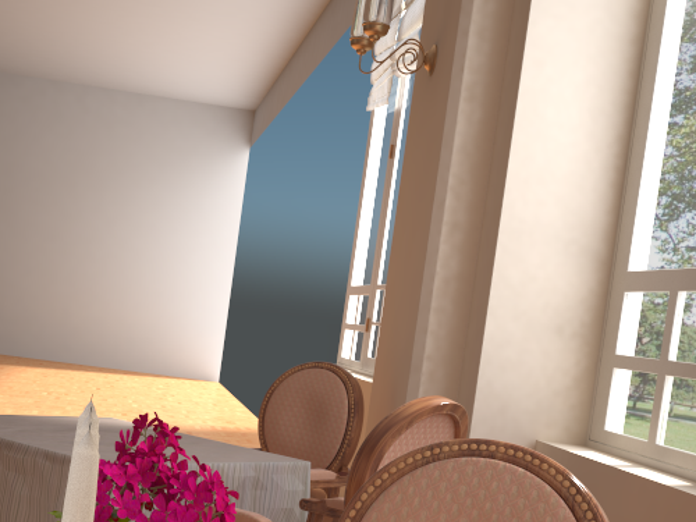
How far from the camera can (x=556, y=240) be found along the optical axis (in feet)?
12.0

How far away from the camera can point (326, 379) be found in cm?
396

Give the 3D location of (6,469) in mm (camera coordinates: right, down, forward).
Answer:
(-816, 497, 2872)

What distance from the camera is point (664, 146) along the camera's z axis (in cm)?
348

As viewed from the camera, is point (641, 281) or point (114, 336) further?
point (114, 336)

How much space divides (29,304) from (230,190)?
3349 millimetres

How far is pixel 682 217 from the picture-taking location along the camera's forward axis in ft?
10.8

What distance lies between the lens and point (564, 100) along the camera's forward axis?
368 cm

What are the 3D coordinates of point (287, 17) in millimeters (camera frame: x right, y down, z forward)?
(-608, -2389, 12398)

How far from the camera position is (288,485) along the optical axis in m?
3.23

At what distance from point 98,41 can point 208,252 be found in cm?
429

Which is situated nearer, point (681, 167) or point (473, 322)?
point (681, 167)

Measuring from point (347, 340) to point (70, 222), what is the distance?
1077 centimetres

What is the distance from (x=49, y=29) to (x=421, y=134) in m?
11.1

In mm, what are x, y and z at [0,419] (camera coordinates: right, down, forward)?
(-942, 429, 3272)

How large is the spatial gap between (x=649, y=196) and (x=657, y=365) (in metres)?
0.52

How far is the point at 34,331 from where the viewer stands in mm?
17537

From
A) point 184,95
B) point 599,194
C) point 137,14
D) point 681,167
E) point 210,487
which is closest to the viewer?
point 210,487

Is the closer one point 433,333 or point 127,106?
point 433,333

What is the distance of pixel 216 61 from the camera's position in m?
15.0

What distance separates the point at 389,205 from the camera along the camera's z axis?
7.05 meters

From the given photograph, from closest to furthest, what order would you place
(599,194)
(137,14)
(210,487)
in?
1. (210,487)
2. (599,194)
3. (137,14)

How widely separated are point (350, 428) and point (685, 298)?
1.14m
